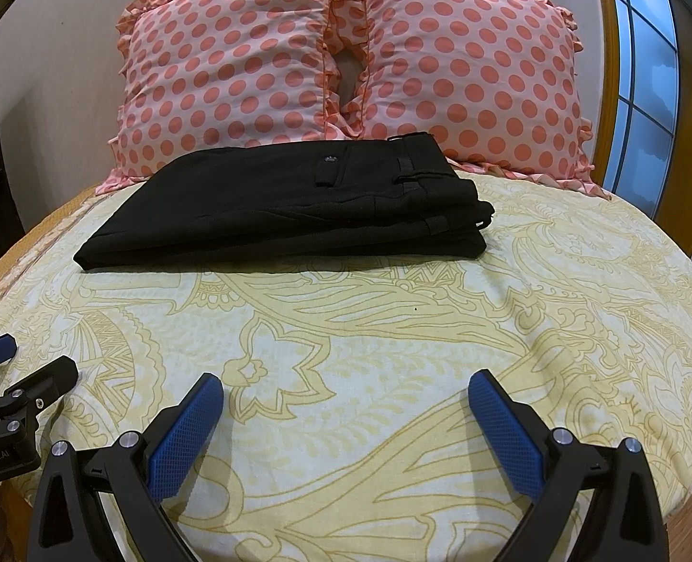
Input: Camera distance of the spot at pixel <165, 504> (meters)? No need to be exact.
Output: 0.07 m
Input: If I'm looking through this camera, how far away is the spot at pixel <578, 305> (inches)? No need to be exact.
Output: 6 in
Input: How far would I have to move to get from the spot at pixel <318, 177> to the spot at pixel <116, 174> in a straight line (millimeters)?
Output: 530 mm
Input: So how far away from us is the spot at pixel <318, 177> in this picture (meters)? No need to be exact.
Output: 0.23 m
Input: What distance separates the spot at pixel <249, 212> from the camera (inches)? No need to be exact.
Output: 7 in
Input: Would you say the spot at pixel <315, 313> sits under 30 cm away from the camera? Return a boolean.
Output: true
